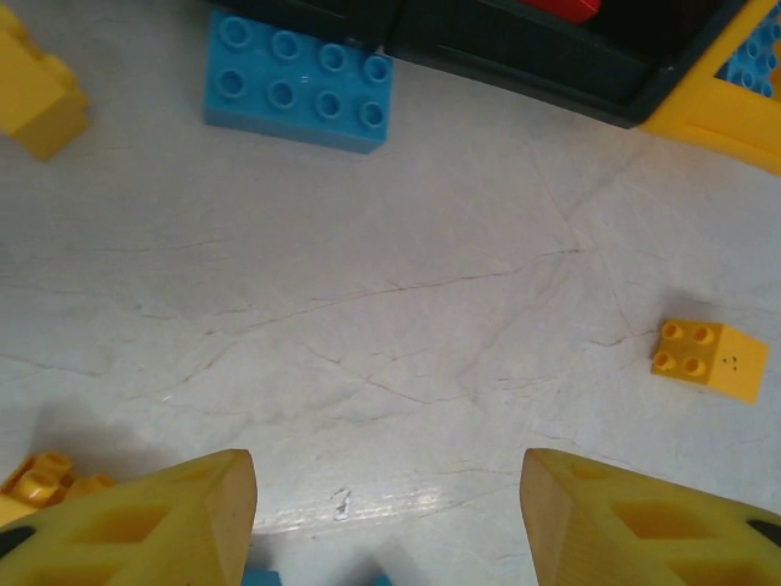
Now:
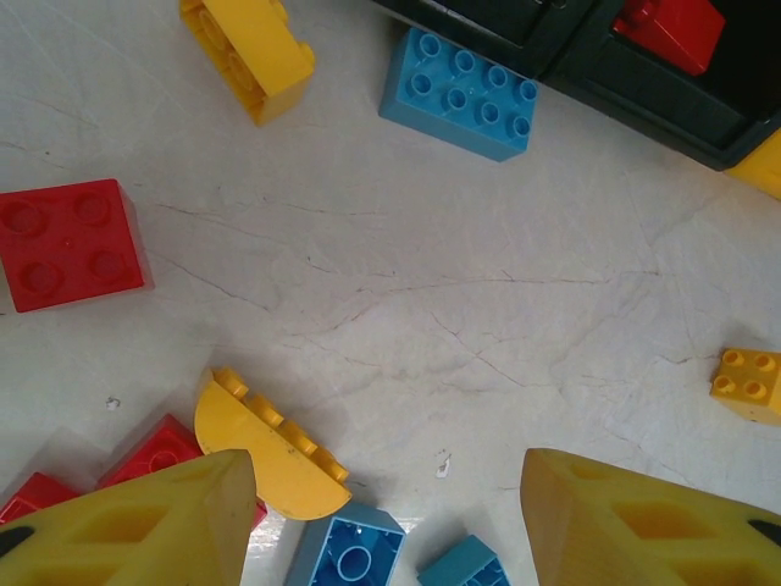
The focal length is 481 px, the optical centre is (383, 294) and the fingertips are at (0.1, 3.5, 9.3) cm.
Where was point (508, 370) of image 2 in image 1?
[407, 390]
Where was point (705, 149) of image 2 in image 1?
[607, 108]
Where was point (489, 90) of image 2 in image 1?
[327, 76]
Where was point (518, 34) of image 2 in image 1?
[336, 1]
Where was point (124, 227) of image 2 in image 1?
out of view
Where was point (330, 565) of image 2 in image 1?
out of view
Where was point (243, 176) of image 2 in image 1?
[35, 225]
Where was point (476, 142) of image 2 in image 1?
[325, 139]
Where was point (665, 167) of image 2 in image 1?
[576, 128]
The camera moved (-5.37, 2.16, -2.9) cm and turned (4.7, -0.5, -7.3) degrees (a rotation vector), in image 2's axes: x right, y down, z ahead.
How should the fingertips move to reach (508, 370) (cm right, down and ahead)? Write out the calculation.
Same point in image 1: (407, 390)
Lens distortion: small
With the camera's turn undone = (407, 390) rotated by (-4.7, 0.5, 7.3) degrees = (397, 434)
Shift in x = 397 - 508 = -111 px
Pixels from centre = 397 - 383 = 14 px
Depth = (focal length * move right - pixels from centre * move ahead) / shift = (481 * (-5.37) - 14 * (-2.9)) / (-111) = (-2582.97 - (-40.6)) / (-111) = -2542.37 / (-111) = 22.9 cm
Right of the camera = (x - centre x) * depth / focal length = (508 - 383) * 22.9 / 481 = 6.0 cm
Down from the camera = (y - centre y) * depth / focal length = (370 - 294) * 22.9 / 481 = 3.6 cm
Offset = (right, down, depth) - fingertips = (6.0, 3.6, 22.9) - (0.1, 3.5, 9.3) = (5.9, 0.1, 13.6) cm
Would closing now pinch that exact spot? no
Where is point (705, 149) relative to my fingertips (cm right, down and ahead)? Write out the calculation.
Same point in image 1: (607, 108)
Lens distortion: small
With the camera's turn undone = (607, 108) rotated by (-4.7, 0.5, 7.3) degrees = (625, 180)
Shift in x = 625 - 705 = -80 px
Pixels from centre = 625 - 383 = 242 px
Depth = (focal length * move right - pixels from centre * move ahead) / shift = (481 * (-5.37) - 242 * (-2.9)) / (-80) = (-2582.97 - (-701.8)) / (-80) = -1881.17 / (-80) = 23.5 cm
Right of the camera ≈ 16.0 cm
Down from the camera ≈ -7.2 cm
Offset = (right, down, depth) - fingertips = (16.0, -7.2, 23.5) - (0.1, 3.5, 9.3) = (15.9, -10.7, 14.2) cm
Would closing now pinch that exact spot? no
